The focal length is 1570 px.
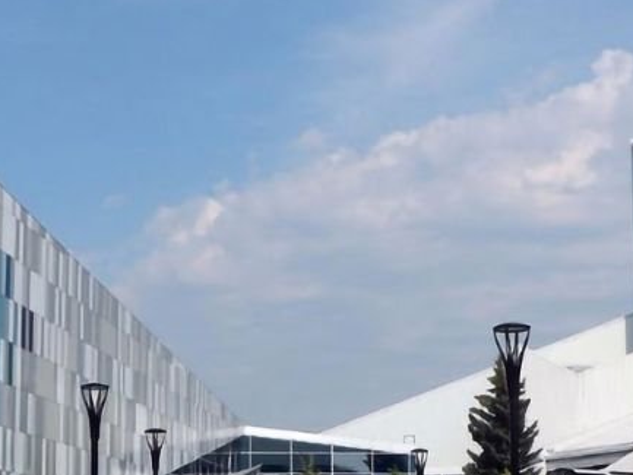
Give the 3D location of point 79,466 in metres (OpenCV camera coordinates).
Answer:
(-9.64, 9.34, 64.01)

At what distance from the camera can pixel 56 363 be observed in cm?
5825

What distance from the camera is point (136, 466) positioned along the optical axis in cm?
7564

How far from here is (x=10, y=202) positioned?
52.2m

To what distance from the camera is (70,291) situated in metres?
60.9

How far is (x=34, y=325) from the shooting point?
2167 inches

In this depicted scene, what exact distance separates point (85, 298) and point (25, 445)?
1078cm

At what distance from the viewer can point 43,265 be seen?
56345 millimetres

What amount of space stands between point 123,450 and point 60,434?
1195 cm

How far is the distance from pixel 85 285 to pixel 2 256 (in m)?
12.9

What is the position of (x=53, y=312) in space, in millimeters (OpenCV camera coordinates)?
(-9654, 2740, 57893)

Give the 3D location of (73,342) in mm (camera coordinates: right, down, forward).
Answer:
(-9415, 4088, 61167)

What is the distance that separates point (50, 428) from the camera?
5785cm

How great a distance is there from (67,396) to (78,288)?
4443mm

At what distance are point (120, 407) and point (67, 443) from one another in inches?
382

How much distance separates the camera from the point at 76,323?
6181 cm

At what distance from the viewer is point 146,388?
76.8 metres
